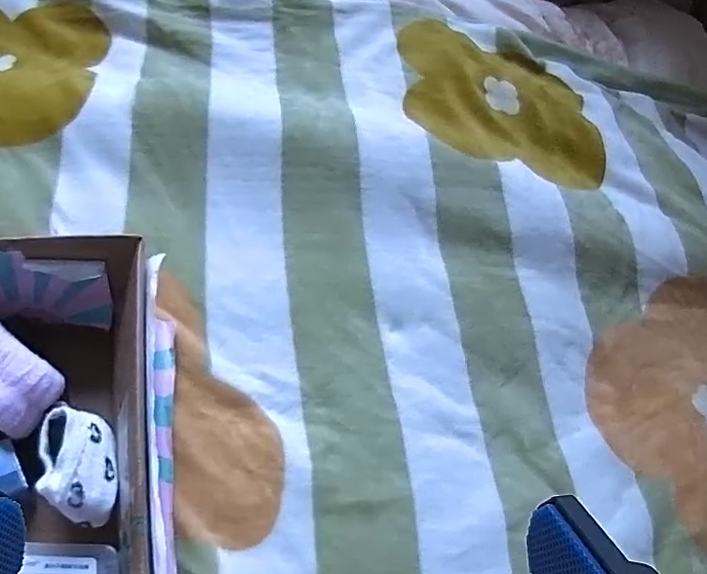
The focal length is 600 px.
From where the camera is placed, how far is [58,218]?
47.5 cm

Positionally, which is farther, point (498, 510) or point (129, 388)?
point (498, 510)

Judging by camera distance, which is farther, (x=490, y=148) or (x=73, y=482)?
(x=490, y=148)

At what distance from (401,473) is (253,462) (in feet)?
0.362

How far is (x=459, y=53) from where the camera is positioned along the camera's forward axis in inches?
27.96

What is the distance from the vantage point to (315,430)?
435 millimetres

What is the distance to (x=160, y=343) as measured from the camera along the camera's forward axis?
1.406ft

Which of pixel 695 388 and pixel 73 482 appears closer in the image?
pixel 73 482

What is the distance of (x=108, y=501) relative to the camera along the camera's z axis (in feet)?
1.023

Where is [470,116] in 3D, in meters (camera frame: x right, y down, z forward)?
(0.134, -0.192, 0.651)

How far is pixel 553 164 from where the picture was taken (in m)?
0.635

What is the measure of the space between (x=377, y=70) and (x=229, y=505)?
50.7 centimetres

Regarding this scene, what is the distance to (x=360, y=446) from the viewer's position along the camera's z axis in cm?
43.5

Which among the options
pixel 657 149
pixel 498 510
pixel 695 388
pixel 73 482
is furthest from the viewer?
pixel 657 149

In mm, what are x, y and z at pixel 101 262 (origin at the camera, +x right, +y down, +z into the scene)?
(-167, -18, 378)

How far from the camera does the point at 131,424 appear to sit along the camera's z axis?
31.1 cm

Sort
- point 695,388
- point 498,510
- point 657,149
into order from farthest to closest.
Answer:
point 657,149 > point 695,388 > point 498,510

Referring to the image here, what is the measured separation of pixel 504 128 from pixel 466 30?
0.194m

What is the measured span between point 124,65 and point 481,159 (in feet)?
1.292

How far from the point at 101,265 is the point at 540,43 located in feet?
2.243

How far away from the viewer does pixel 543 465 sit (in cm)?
45.8

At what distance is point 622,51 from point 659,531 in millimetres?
770

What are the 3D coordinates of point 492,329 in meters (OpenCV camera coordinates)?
(0.124, 0.036, 0.522)
